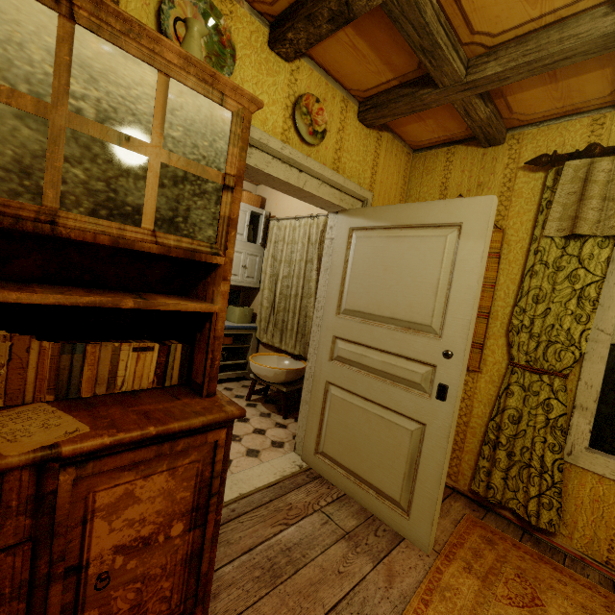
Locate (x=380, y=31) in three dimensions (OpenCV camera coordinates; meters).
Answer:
(0.40, -1.52, 1.69)

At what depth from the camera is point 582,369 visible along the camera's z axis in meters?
1.99

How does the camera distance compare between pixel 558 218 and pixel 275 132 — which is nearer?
pixel 275 132

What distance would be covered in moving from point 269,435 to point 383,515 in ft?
4.27

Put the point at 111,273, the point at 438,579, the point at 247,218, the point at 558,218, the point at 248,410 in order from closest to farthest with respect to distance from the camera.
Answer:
the point at 111,273 < the point at 438,579 < the point at 558,218 < the point at 248,410 < the point at 247,218

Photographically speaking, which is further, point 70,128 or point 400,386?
point 400,386

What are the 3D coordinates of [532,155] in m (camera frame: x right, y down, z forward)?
(1.67, -1.13, 2.27)

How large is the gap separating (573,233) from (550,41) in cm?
111

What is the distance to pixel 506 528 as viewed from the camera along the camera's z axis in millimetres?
2174

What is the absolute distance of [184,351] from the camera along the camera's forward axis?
4.59 feet

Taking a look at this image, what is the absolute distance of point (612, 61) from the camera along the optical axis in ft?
5.46

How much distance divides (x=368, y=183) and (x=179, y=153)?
1827 millimetres

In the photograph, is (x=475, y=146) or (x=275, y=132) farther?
(x=475, y=146)

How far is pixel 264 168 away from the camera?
1.82m

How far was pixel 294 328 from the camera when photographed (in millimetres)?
3850

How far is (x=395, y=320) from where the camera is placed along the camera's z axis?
2.05 meters

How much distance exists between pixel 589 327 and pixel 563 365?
0.93 feet

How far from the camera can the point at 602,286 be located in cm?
191

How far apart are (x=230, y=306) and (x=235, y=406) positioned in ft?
11.0

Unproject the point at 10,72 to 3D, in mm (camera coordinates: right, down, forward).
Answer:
(-758, -599, 784)

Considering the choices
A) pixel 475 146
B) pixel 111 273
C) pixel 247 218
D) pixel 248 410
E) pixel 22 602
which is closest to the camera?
pixel 22 602

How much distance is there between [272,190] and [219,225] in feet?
11.8

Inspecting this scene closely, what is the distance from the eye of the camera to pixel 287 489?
2.25 m
